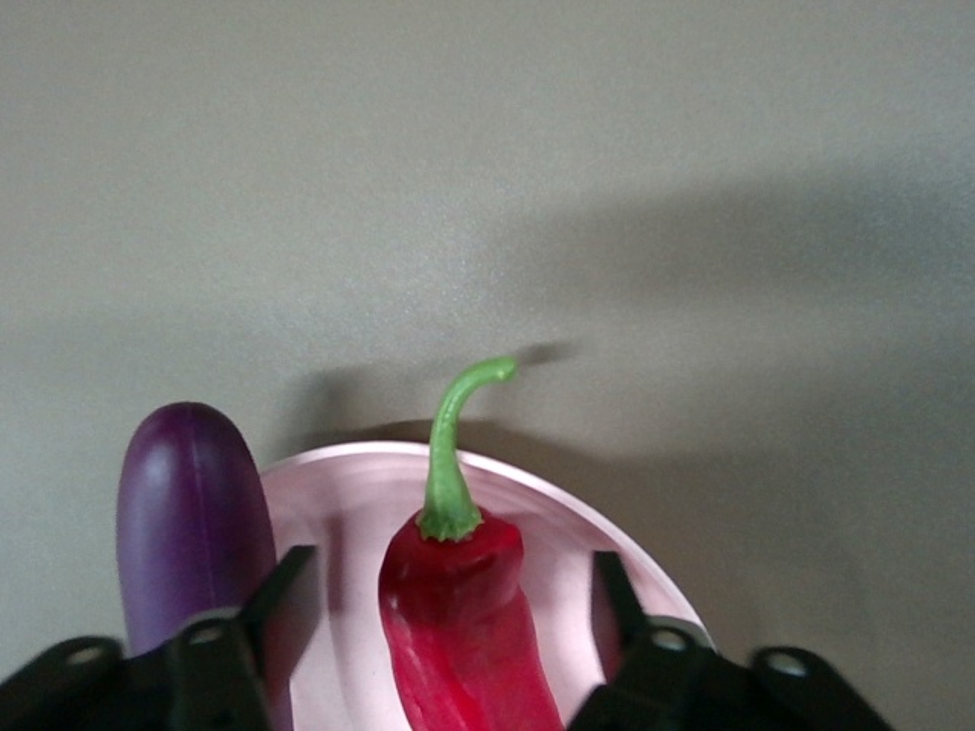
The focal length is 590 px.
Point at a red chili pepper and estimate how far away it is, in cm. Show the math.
Location: (463, 617)
Opposite edges: (382, 563), (523, 545)
Apparent size = √((523 − 382)² + (563 − 545)²) = 142 px
Real size ≈ 3.8 cm
Depth = focal length × real size / apparent size = 590 × 3.8 / 142 = 15.8 cm
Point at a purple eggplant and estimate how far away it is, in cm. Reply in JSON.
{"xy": [191, 524], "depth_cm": 14.3}
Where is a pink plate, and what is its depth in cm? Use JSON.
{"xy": [342, 503], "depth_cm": 19.0}
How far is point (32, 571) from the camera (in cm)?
23.9
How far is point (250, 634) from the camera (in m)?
0.12
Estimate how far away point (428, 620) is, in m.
0.15
